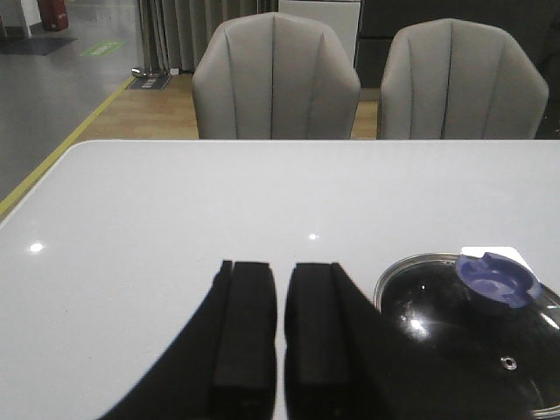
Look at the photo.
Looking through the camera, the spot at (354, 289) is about 0.10 meters away.
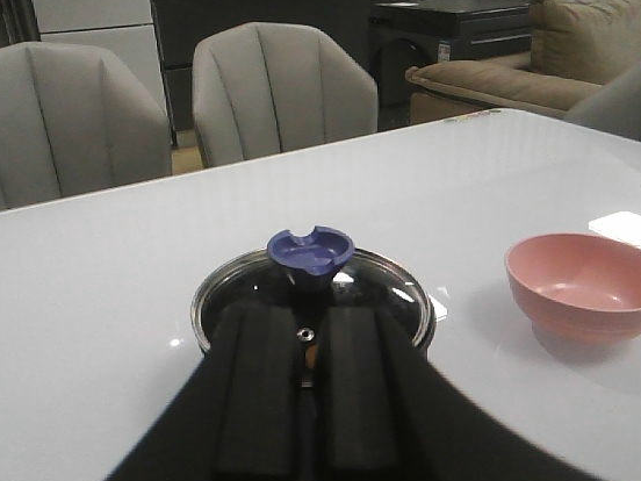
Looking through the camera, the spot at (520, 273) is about 0.53 meters away.
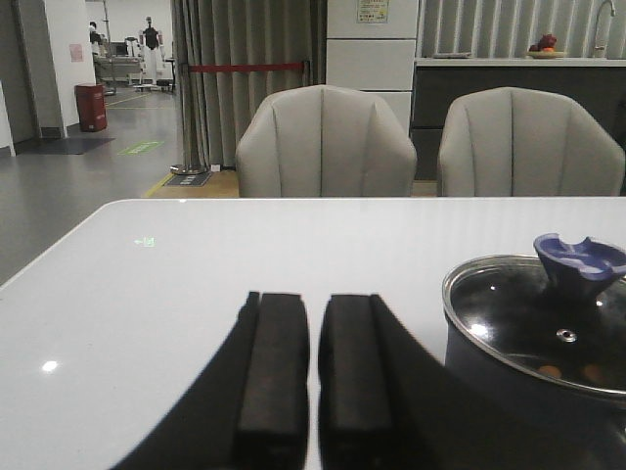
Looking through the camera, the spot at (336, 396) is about 0.09 meters away.
